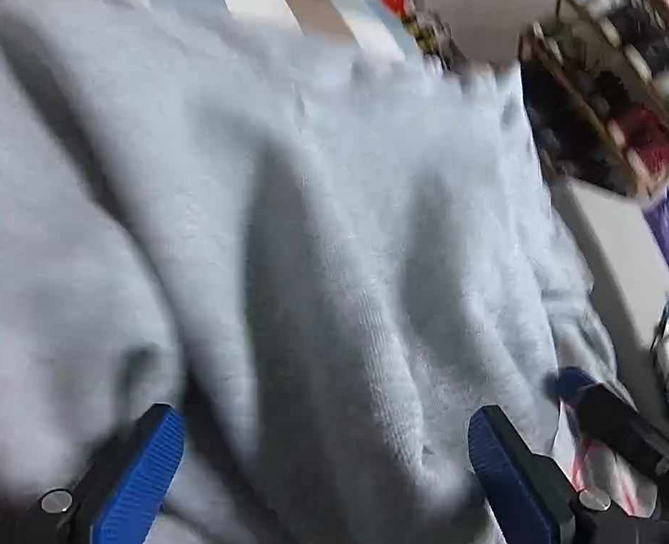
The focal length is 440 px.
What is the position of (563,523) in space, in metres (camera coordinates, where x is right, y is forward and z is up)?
(0.043, 0.064, -0.045)

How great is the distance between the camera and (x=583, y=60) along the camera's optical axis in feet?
3.953

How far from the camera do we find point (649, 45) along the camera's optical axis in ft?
3.165

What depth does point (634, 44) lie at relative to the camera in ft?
3.265

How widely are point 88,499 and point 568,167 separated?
155.2 centimetres

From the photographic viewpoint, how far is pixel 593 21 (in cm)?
107.6

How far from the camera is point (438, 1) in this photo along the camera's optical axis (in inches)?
76.52

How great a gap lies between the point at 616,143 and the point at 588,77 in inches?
9.82

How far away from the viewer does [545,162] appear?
4.488 ft

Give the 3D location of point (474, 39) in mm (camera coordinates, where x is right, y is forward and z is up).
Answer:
(655, 1808, 1093)

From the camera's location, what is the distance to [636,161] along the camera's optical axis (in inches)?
43.87

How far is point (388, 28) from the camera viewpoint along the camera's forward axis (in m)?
0.473

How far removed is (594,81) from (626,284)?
1185 mm

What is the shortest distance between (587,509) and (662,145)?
145.4 cm

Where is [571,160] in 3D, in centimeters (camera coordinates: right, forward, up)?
(79.1, 130.7, 38.2)

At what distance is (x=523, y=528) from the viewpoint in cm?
7.5
